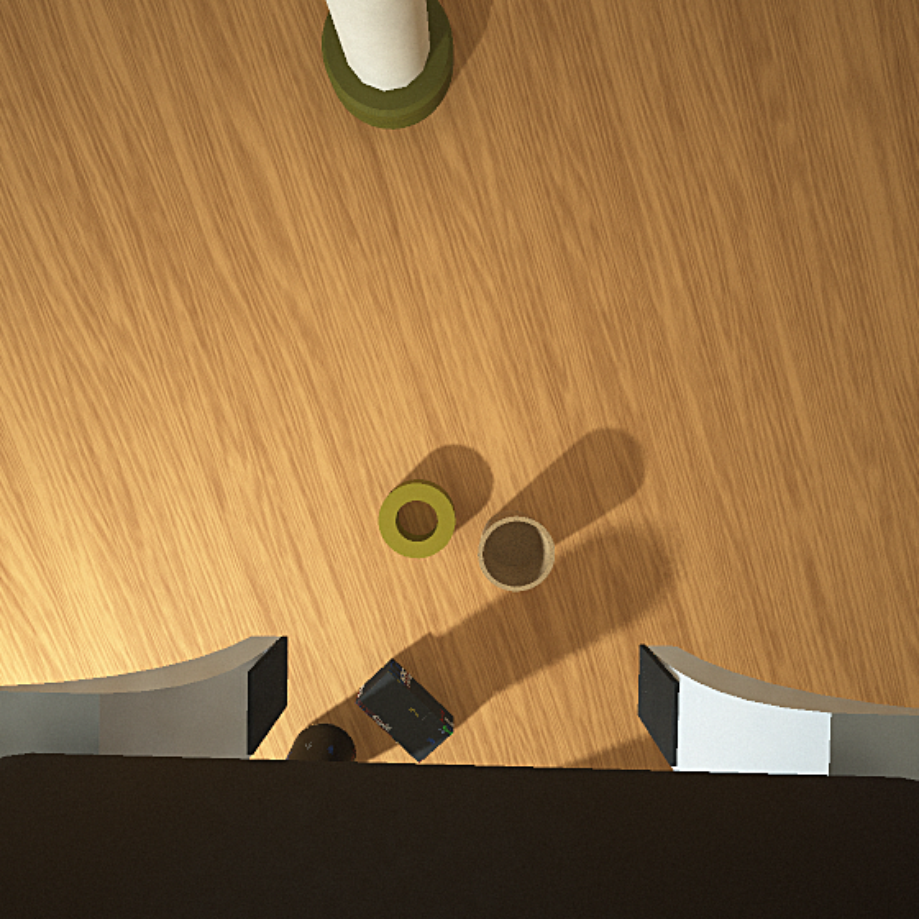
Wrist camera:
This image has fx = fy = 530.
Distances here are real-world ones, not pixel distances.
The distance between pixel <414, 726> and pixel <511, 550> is 16 cm.
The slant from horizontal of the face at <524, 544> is 0°.
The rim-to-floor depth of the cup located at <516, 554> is 4 cm.
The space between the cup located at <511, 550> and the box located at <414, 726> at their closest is 11 cm.
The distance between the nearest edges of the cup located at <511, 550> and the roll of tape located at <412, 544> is 2 cm.
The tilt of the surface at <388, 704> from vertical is 90°.
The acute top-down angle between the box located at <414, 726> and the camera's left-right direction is 46°.
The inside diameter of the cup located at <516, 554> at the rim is 5 cm.
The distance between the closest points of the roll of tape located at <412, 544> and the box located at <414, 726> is 9 cm.
